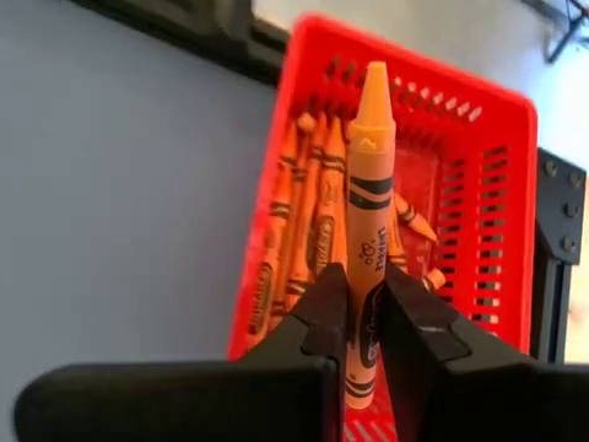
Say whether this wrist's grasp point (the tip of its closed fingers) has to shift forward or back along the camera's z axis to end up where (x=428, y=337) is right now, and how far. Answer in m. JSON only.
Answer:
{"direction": "back", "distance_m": 0.043}

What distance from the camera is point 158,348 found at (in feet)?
0.54

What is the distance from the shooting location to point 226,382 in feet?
0.12

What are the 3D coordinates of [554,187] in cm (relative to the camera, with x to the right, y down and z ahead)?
(15.2, -2.0, 22.1)

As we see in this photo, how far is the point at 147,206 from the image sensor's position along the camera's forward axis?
0.565 ft

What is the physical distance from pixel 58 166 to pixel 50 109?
24 millimetres

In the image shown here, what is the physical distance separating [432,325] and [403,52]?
0.12 meters

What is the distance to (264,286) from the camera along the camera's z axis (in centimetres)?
15.4

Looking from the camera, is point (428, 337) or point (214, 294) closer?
point (428, 337)

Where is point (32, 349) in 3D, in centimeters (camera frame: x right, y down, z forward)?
(-9.6, 4.7, 15.3)

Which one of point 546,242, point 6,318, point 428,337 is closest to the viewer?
point 428,337

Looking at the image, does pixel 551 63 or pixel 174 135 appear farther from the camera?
pixel 551 63

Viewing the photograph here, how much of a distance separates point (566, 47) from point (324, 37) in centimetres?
181.9

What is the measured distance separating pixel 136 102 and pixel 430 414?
0.548 feet

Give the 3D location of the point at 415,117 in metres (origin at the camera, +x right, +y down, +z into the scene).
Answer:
(0.058, -0.049, 0.185)

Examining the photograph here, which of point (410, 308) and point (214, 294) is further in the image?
point (214, 294)

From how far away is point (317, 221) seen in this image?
168mm

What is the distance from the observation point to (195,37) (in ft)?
0.58

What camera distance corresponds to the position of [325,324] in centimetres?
7.0

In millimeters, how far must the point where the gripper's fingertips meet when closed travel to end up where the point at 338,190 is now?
69

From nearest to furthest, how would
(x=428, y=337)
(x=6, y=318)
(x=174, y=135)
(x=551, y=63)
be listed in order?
(x=428, y=337)
(x=6, y=318)
(x=174, y=135)
(x=551, y=63)

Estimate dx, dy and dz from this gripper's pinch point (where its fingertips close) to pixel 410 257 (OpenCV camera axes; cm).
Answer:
(4.0, 0.0, 9.1)

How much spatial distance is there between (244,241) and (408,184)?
3.53 inches

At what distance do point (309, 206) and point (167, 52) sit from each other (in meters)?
0.10

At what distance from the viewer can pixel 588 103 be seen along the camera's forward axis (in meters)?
1.47

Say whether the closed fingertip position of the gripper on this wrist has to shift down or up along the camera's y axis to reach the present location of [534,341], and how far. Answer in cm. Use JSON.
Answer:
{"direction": "down", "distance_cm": 4.7}

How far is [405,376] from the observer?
0.08m
